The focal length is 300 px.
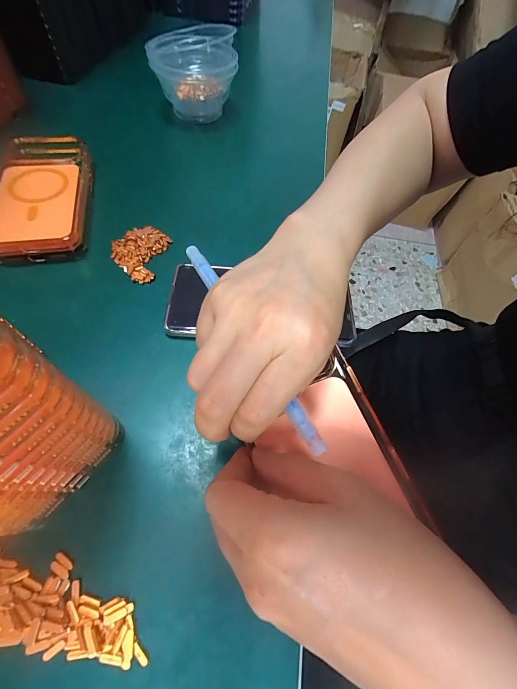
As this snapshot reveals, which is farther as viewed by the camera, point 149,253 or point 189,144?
point 189,144

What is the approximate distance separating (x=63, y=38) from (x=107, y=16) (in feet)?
0.310

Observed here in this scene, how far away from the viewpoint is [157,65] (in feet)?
1.176

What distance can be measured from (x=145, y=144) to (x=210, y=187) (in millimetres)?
147

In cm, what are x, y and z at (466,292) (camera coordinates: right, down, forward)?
(83.9, -20.9, 120.0)

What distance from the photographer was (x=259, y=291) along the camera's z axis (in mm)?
151

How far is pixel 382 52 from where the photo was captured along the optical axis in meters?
2.030

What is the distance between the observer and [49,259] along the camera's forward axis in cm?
27.8

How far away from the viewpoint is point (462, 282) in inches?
47.91

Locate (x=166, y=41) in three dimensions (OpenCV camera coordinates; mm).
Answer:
(-124, -410, 402)

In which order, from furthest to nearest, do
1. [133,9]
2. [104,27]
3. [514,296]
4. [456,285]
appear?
[456,285] → [514,296] → [104,27] → [133,9]

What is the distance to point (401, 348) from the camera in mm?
408

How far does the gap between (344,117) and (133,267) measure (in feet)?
5.765

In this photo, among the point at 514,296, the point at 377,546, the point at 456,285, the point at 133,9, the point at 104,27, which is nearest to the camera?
the point at 377,546

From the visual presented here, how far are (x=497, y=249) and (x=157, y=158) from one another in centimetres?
119.3

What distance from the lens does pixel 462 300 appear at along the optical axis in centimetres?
120.9

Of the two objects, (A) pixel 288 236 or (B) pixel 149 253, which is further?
(B) pixel 149 253

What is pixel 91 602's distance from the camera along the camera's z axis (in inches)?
6.40

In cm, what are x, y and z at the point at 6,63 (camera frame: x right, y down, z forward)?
(-31.5, -35.2, 37.2)

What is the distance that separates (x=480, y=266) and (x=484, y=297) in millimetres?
126

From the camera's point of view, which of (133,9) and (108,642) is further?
(133,9)

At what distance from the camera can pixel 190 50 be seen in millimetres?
397

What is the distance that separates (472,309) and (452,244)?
37.6 centimetres
